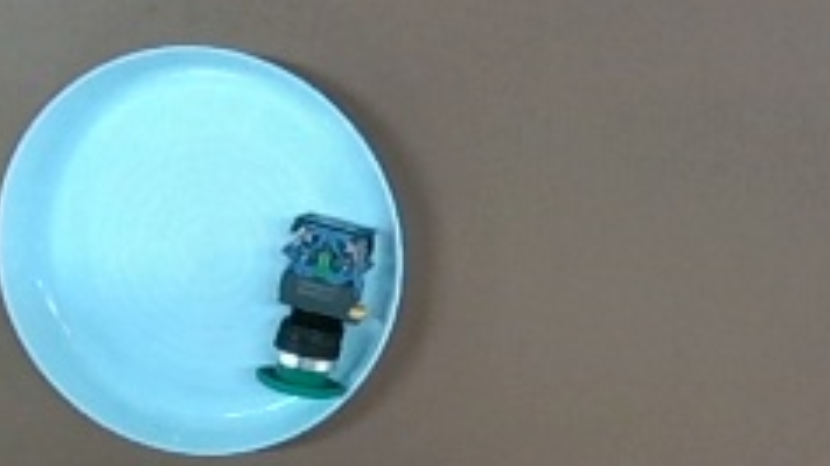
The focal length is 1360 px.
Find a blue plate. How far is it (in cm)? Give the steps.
Pixel: (162, 176)
Opposite edges: (199, 47), (199, 453)
Size in the image = 453 - 47 = 406 px
Physical size ≈ 18.4 cm
Distance = focal length × physical size / size in the image = 1360 × 18.4 / 406 = 61.6 cm
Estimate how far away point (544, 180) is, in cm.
61.0
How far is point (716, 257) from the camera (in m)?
0.613
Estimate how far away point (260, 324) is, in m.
0.624
